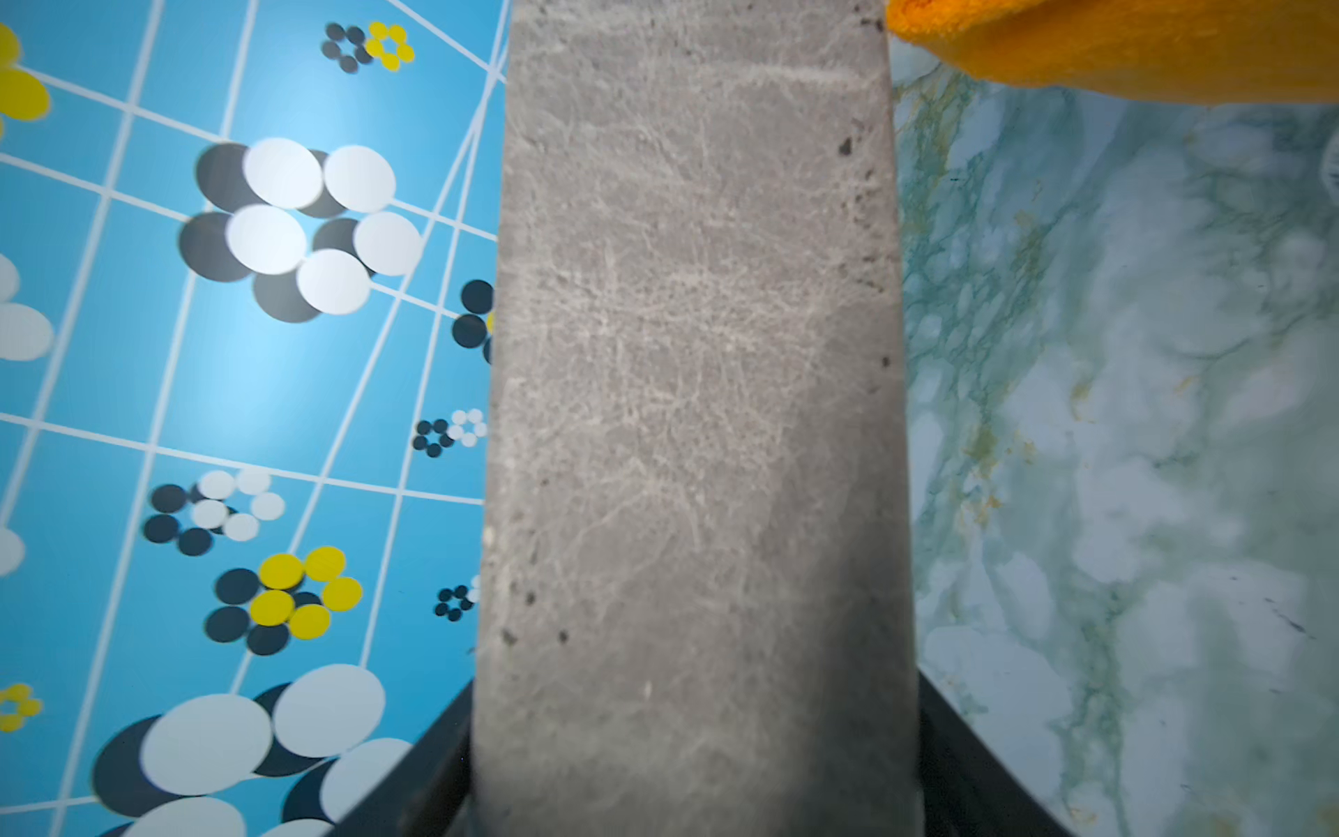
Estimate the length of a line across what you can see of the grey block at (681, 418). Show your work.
Actual span ≈ 6.1 cm
Edges: (493, 418), (903, 418)
Apparent span = 903 - 493 = 410 px
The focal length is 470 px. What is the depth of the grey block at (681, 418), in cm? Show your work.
Depth = focal length · actual span / apparent span = 470 · 6.1 / 410 = 7.0 cm
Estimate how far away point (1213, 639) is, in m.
0.188
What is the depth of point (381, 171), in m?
0.454
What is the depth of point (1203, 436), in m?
0.203
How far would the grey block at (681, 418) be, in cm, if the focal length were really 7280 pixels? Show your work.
Depth = focal length · actual span / apparent span = 7280 · 6.1 / 410 = 108.3 cm
